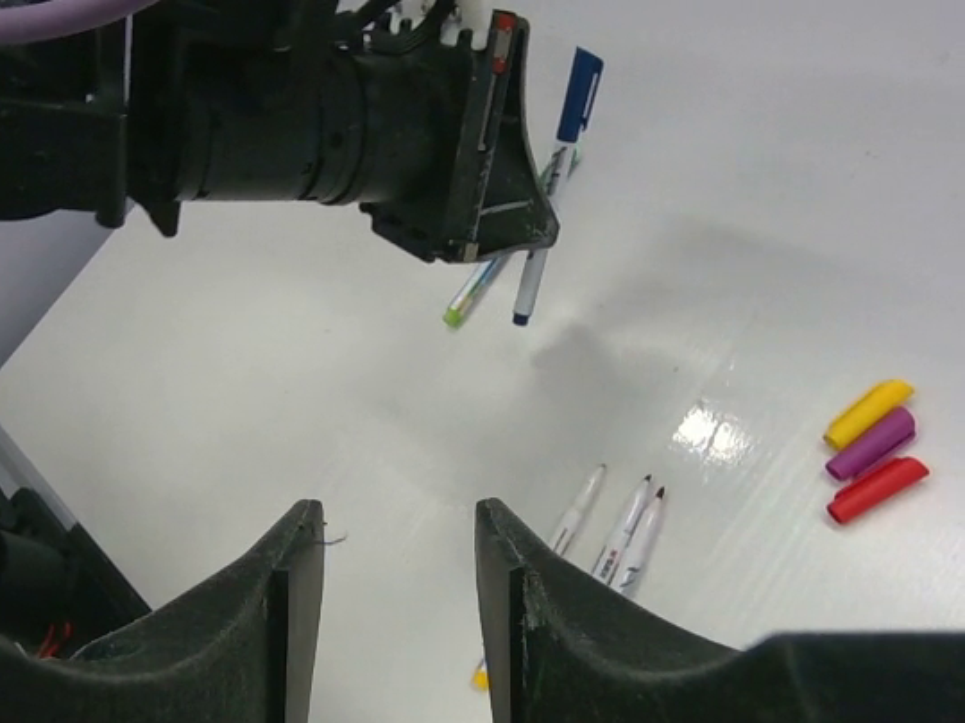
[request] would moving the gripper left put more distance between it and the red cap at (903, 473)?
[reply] yes
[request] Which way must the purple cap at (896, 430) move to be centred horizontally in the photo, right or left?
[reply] left
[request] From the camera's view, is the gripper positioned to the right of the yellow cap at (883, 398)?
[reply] no
